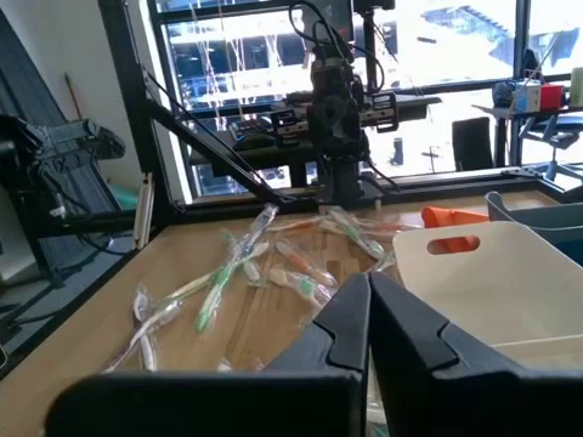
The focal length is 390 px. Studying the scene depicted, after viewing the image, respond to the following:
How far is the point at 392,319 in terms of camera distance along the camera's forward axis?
0.076m

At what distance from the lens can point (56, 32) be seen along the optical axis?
10.979 feet

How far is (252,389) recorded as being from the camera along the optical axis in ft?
0.119

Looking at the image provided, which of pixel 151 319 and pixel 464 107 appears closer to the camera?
pixel 151 319

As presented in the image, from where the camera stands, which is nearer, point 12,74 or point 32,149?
point 32,149

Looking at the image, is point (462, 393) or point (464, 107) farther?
point (464, 107)

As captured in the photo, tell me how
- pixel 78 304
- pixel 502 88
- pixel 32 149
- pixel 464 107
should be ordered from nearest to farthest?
pixel 78 304 < pixel 32 149 < pixel 502 88 < pixel 464 107

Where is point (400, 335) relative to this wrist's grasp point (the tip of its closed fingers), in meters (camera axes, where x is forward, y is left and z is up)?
(-0.037, 0.003, -0.003)

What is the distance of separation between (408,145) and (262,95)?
142.6cm

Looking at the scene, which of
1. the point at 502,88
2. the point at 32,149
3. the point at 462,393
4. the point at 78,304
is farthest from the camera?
the point at 502,88

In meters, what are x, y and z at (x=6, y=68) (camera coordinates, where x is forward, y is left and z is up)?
(2.493, 1.640, 0.872)

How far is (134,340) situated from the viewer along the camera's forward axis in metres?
0.411

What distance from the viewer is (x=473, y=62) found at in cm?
329.3

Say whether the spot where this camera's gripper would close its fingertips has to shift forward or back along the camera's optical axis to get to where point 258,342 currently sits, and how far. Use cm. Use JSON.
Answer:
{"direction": "forward", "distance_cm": 28.9}

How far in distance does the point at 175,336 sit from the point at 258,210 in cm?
37.6

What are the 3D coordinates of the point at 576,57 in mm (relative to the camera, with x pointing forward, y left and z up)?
(3156, -2464, 1399)

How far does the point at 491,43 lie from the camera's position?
322.7 cm

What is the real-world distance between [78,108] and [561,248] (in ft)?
12.606

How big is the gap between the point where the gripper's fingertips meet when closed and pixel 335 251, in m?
0.472

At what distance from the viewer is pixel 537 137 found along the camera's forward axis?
117.81 inches

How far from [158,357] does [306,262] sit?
219 millimetres

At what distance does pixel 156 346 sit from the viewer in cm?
41.2

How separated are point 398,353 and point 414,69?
12.304 feet

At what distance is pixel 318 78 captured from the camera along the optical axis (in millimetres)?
564

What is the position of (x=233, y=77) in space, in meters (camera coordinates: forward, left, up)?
(3.654, 0.507, 1.277)

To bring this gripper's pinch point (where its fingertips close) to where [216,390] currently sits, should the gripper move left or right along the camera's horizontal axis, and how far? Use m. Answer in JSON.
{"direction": "left", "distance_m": 0.030}

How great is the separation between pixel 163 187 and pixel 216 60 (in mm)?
3222
